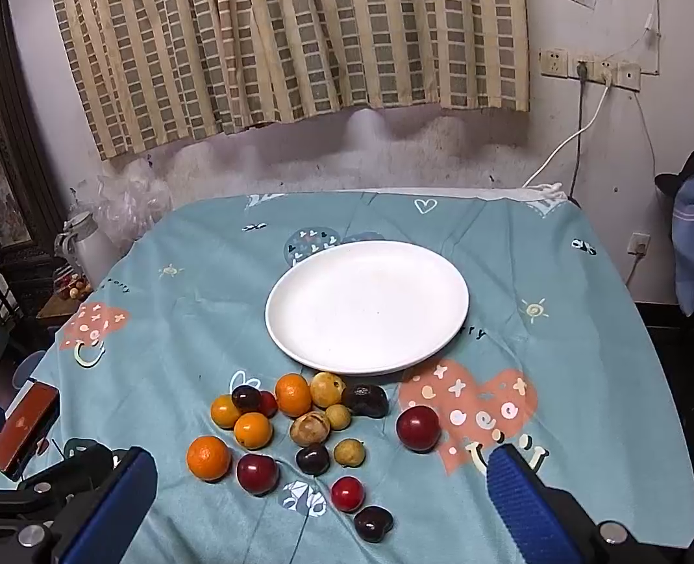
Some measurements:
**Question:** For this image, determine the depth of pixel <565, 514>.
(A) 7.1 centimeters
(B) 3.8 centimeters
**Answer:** (A)

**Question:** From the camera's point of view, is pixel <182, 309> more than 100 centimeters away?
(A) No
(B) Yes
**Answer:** (A)

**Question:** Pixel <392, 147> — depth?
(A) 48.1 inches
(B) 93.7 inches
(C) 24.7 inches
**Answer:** (A)

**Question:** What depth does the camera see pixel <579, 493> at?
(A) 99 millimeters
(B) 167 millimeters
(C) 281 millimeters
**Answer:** (C)

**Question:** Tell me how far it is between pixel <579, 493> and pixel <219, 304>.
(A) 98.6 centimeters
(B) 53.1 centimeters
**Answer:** (B)

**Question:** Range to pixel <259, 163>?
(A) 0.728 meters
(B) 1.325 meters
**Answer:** (B)

